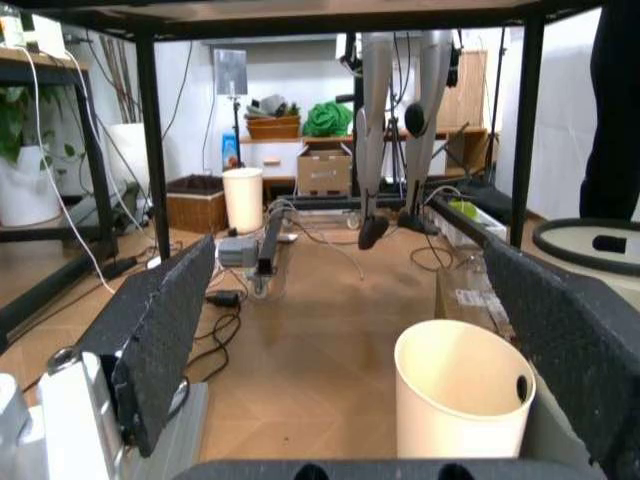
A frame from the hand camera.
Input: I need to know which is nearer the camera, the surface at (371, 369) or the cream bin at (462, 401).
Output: The cream bin at (462, 401).
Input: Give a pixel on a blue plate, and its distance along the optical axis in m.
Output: Blue plate not visible.
